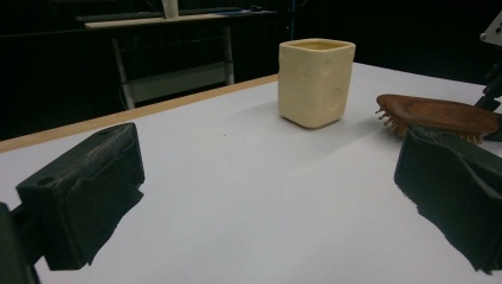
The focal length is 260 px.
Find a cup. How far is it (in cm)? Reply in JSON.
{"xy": [316, 59], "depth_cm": 31.5}
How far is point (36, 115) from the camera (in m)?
1.46
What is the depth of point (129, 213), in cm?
23.5
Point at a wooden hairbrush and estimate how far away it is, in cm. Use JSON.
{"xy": [454, 116], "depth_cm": 31.2}
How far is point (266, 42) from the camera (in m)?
2.39
